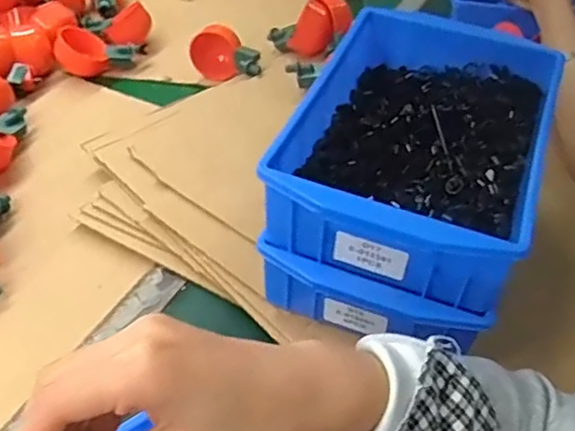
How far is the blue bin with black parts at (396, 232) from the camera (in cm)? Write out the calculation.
Edges: (262, 155), (530, 245)
True span ~ 21.8 cm
Apparent span = sqrt((530 - 262)**2 + (245 - 155)**2) = 283 px
Focal length ~ 610 px
Depth = focal length * true span / apparent span = 610 * 21.8 / 283 = 47.0 cm
